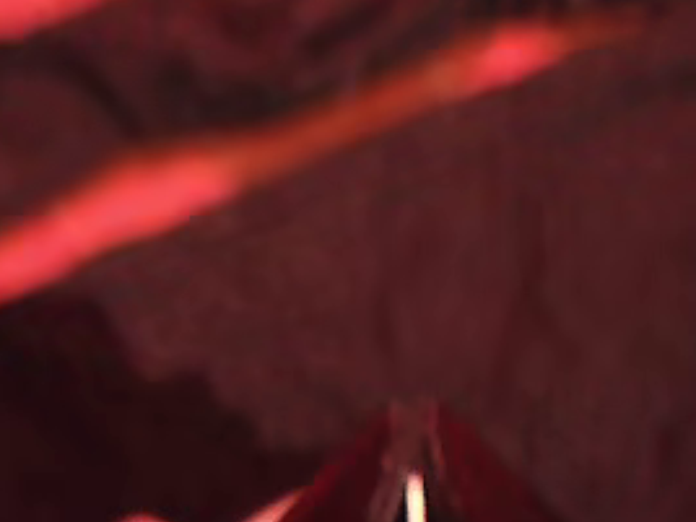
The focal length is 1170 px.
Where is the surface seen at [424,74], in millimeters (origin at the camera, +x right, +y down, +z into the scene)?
(27, -65, 404)

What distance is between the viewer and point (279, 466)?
310mm

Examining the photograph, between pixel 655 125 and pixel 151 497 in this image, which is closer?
pixel 151 497

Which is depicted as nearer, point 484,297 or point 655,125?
point 484,297

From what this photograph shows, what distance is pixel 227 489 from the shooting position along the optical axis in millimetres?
305

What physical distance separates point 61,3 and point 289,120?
11.3 centimetres

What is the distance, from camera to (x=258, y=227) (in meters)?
0.36

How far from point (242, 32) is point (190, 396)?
0.14 metres

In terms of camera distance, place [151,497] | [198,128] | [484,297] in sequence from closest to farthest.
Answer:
[151,497] < [484,297] < [198,128]

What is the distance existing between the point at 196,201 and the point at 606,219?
12.9cm

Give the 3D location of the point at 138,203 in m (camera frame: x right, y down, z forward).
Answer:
(-0.066, -0.018, 0.368)

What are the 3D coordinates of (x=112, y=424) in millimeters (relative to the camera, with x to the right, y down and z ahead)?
(-62, 43, 314)

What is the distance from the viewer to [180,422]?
0.32 meters

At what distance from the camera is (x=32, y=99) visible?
367 mm

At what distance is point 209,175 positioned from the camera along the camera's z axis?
377 mm

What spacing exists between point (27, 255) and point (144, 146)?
0.169 feet

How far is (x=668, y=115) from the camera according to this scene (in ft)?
1.29

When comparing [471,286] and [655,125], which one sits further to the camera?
[655,125]

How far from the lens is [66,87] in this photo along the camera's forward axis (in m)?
0.37

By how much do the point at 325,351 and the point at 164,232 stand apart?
0.06 meters

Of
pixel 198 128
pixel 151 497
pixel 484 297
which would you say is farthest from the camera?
pixel 198 128

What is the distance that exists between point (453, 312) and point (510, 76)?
10.0 cm

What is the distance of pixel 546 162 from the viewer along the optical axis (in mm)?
378
